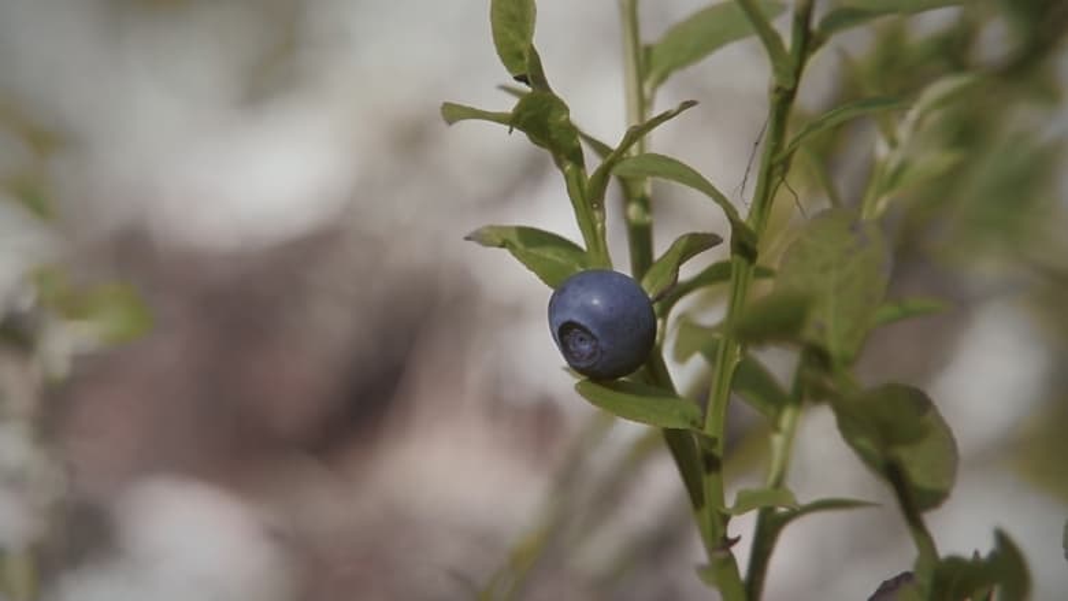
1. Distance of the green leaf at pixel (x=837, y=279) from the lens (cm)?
14.3 centimetres
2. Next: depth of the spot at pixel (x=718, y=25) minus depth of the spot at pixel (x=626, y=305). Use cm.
3.1 centimetres
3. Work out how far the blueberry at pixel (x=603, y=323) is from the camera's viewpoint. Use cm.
13.3 centimetres
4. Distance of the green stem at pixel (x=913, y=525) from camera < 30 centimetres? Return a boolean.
true
